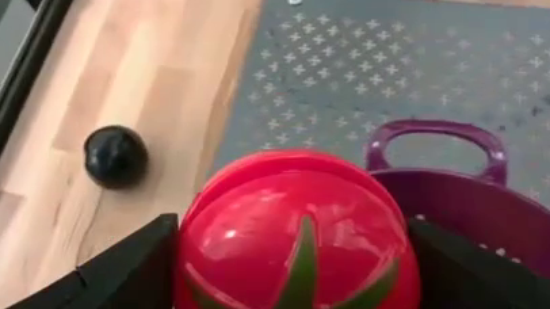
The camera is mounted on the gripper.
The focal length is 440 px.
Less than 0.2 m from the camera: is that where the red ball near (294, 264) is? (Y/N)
Y
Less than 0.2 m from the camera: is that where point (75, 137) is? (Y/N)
N
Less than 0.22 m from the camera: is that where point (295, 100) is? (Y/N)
N
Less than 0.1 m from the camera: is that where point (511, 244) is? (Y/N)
N
